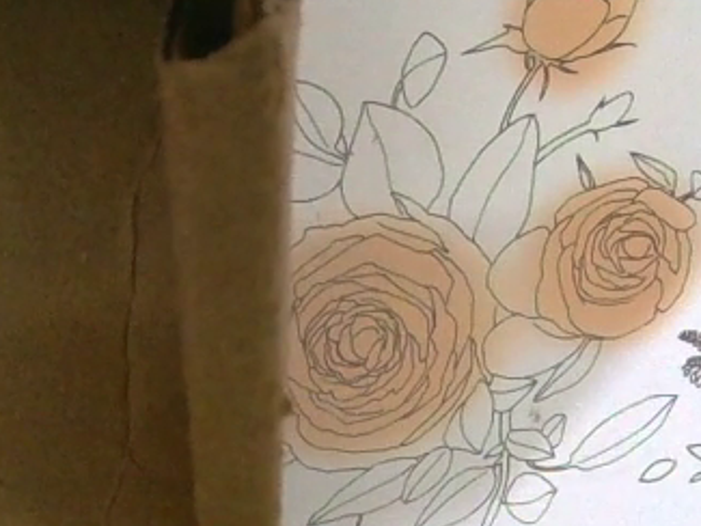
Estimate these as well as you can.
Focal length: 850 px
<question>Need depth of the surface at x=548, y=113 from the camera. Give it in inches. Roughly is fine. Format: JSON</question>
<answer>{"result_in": 5}</answer>
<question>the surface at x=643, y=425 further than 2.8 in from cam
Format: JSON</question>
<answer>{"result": true}</answer>
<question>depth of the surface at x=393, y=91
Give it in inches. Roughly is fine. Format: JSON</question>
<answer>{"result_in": 5}</answer>
